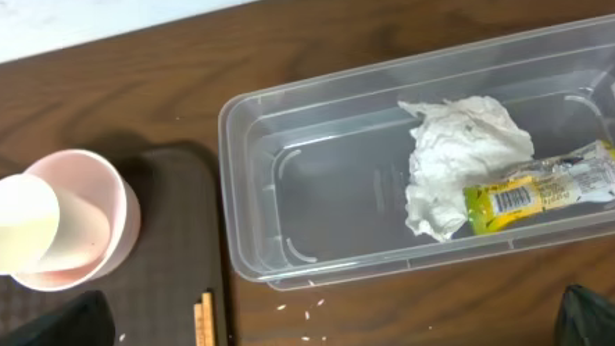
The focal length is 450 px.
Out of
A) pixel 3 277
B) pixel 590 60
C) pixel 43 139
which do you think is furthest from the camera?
pixel 43 139

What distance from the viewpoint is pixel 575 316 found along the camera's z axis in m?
0.087

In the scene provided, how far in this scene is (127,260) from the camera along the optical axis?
0.417m

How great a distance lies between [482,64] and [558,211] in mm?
133

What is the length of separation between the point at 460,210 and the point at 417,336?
0.106 meters

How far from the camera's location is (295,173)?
16.10 inches

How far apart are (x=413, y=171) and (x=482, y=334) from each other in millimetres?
139

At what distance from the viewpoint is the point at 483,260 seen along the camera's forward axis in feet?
1.188

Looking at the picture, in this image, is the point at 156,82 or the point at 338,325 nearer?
the point at 338,325

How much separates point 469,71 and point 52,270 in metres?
0.357

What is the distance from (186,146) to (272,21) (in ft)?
0.507

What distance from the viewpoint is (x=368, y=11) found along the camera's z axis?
44.4 centimetres

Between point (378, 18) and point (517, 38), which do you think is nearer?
point (517, 38)

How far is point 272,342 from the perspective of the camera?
376 mm

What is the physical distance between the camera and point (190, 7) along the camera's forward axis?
470mm

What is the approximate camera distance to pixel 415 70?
1.066 feet

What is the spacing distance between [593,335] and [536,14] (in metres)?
0.409

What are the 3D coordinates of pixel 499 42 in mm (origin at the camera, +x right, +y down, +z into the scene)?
(134, -91, 306)

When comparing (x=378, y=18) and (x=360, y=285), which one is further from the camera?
(x=378, y=18)

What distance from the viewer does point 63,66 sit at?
1.621 feet

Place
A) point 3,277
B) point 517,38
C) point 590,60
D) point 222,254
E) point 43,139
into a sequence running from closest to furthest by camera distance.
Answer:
point 517,38
point 590,60
point 222,254
point 3,277
point 43,139

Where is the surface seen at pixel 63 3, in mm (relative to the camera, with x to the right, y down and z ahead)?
(-235, -164, 437)

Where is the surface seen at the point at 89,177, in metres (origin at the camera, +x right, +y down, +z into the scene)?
(-0.193, 0.004, 0.407)
